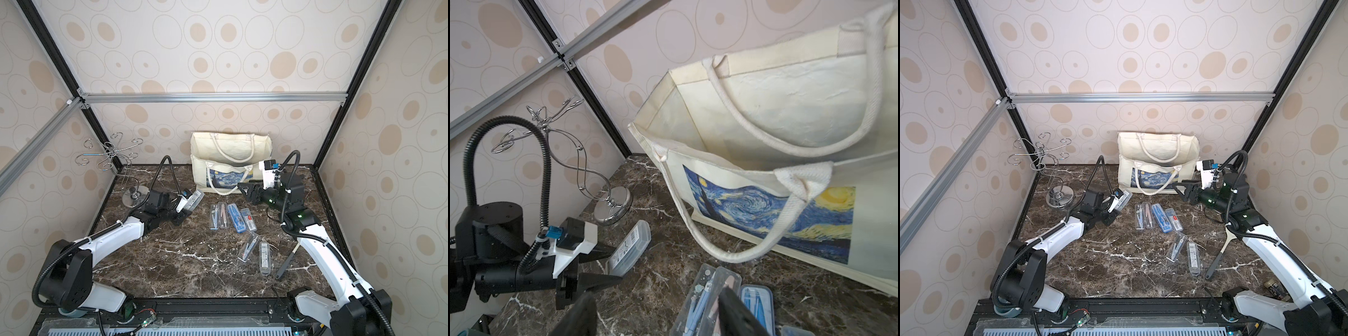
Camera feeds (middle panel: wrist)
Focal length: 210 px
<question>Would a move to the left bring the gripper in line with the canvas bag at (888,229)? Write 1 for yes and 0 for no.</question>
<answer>0</answer>
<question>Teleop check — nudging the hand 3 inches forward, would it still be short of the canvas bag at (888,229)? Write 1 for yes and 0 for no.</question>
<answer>1</answer>
